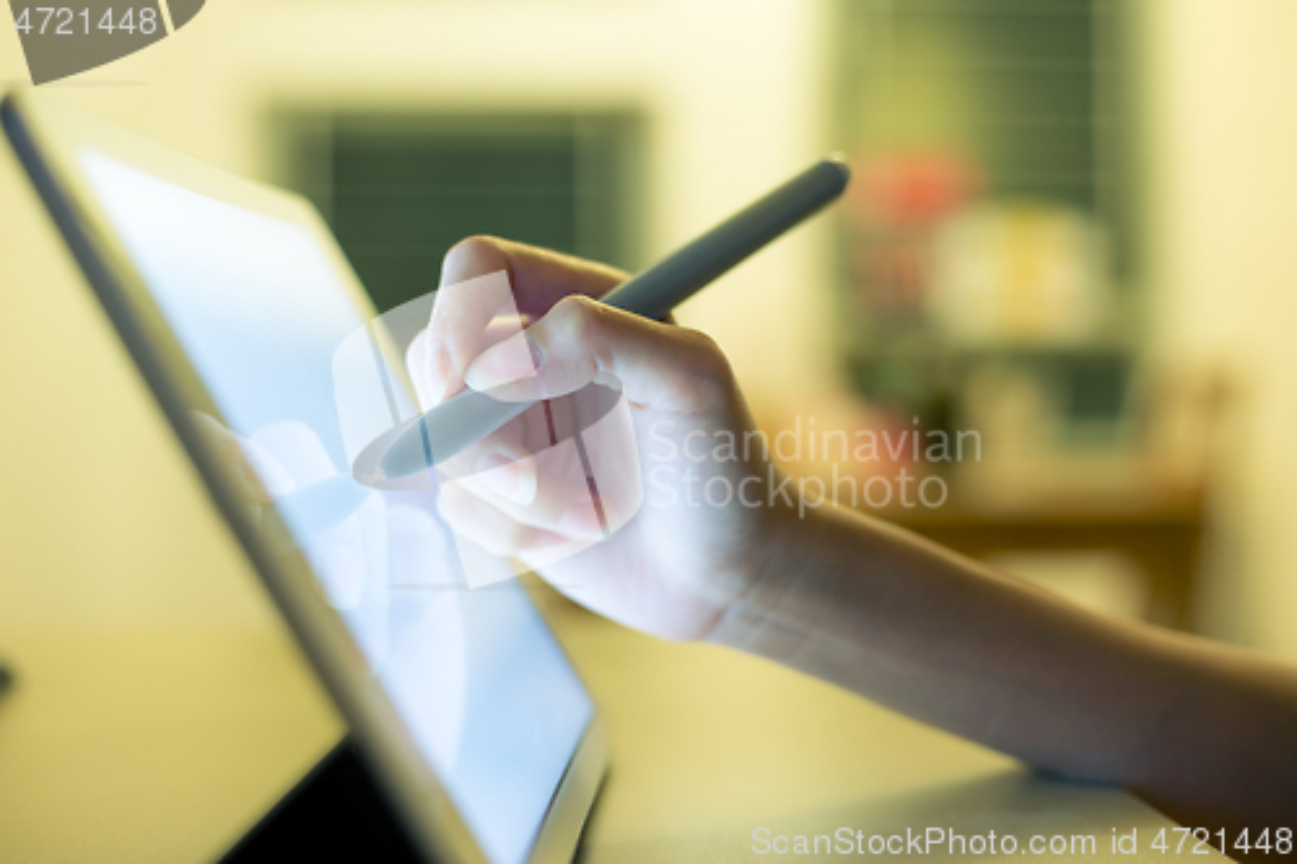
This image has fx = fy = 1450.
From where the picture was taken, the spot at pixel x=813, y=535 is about 339 millimetres away.
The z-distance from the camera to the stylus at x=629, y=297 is 337 millimetres.
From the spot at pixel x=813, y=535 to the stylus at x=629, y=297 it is 70 millimetres.
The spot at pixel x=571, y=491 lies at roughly 360 millimetres from the camera.
